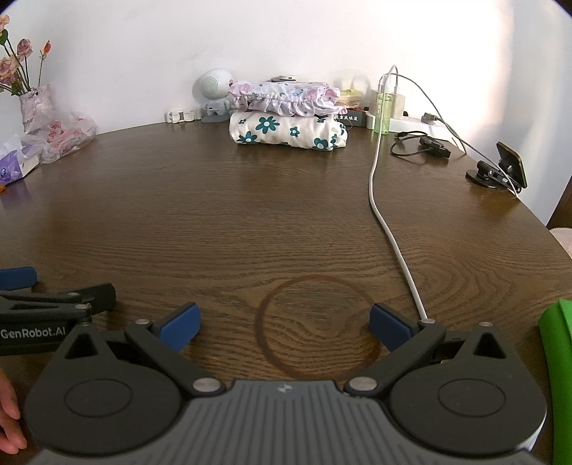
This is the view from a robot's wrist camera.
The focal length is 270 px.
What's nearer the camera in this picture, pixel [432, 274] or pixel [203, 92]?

pixel [432, 274]

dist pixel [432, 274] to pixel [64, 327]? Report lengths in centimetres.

23.2

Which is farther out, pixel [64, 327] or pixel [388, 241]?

pixel [388, 241]

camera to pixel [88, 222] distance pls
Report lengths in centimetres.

24.7

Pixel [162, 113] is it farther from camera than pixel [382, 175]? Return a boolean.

True

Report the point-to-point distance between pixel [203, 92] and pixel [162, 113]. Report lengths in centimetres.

16.5

